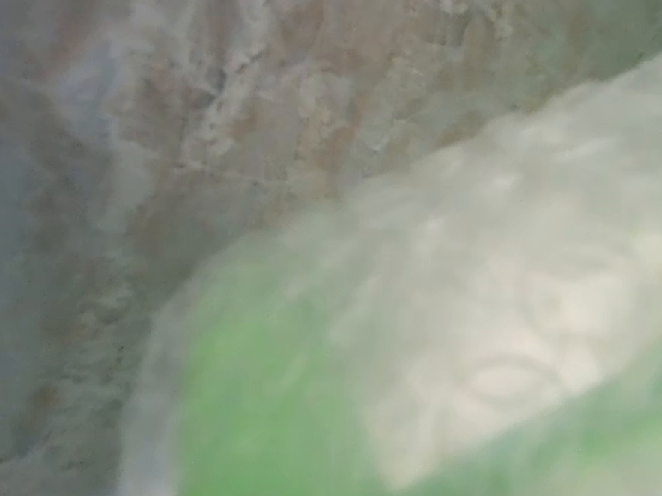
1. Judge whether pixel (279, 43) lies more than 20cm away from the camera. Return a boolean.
false
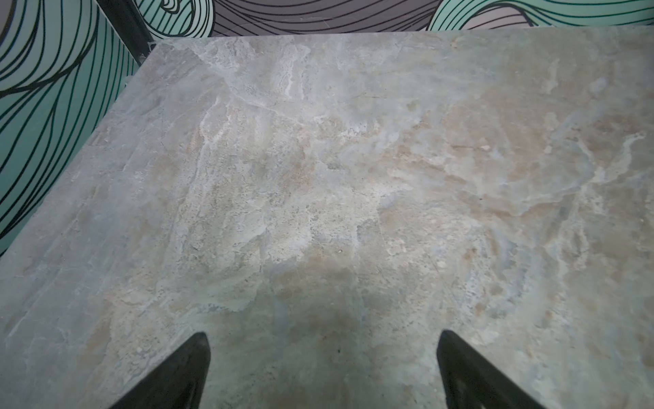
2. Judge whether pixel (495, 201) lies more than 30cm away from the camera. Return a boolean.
false
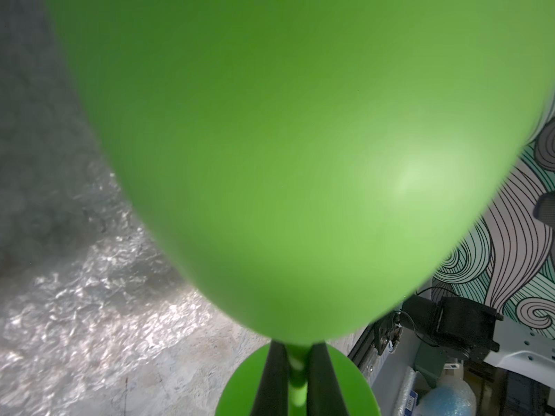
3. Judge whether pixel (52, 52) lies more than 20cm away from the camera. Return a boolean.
false
